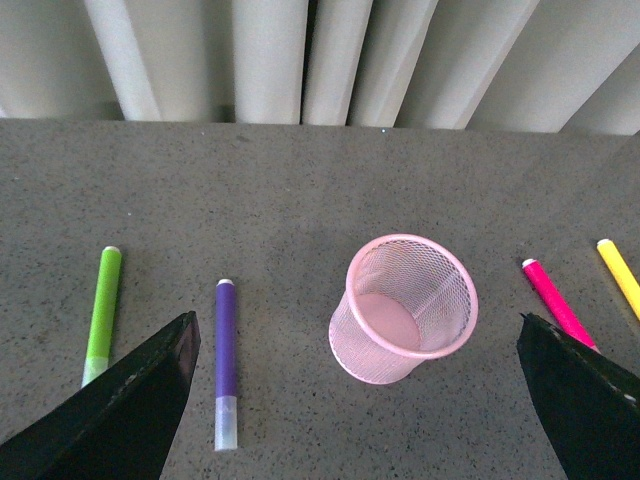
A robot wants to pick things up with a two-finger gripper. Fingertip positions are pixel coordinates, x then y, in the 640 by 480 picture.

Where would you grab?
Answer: [[81, 312], [130, 308]]

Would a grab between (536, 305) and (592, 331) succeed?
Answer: No

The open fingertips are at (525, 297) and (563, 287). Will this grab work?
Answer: Yes

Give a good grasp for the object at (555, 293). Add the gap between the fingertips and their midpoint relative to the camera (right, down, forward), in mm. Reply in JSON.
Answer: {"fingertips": [[538, 307], [564, 296]], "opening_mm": 37, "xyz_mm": [229, 55, 392]}

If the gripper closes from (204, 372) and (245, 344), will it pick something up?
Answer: No

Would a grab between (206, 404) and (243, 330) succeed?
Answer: No

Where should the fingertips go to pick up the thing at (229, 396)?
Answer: [[201, 360], [249, 356]]

